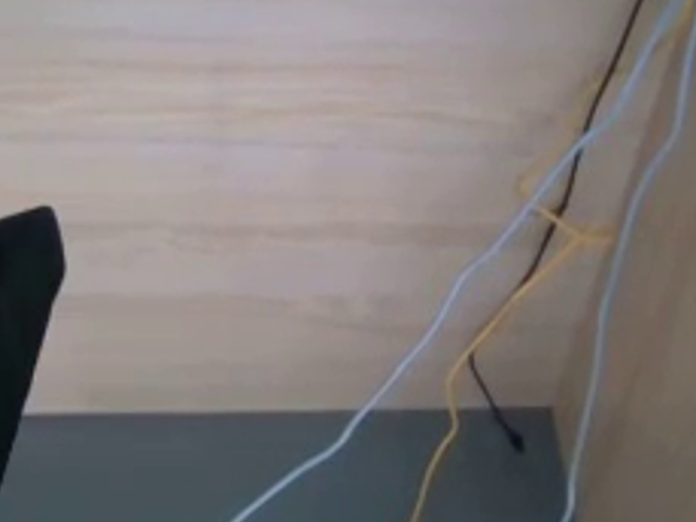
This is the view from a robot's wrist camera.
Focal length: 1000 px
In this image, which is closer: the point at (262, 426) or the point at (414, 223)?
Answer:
The point at (414, 223)
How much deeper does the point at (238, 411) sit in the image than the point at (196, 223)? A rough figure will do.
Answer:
22 cm
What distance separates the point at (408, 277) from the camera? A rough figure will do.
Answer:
110 cm
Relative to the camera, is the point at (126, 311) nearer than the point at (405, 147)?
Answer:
No
